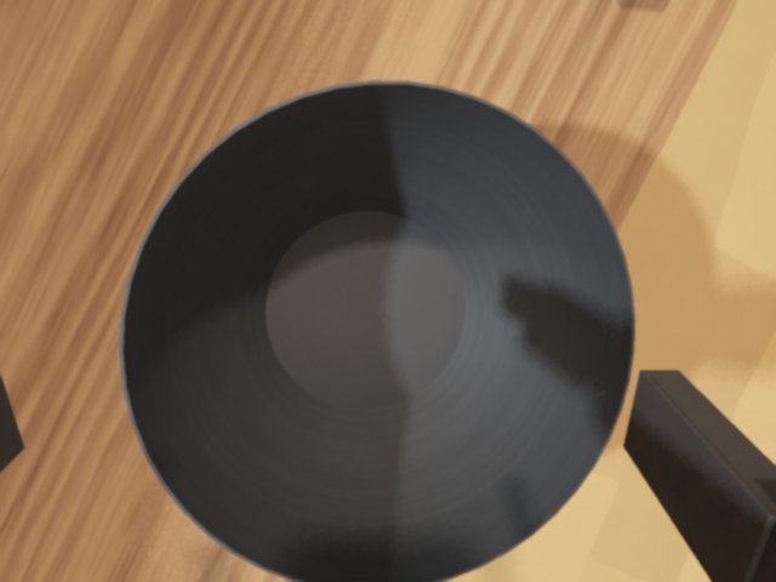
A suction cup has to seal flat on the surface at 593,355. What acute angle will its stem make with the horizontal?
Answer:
Approx. 11 deg
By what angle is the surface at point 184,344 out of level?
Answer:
Approx. 66 deg
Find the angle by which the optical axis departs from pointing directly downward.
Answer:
Approx. 11 deg
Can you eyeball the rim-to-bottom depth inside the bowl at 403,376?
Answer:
Approx. 3 inches
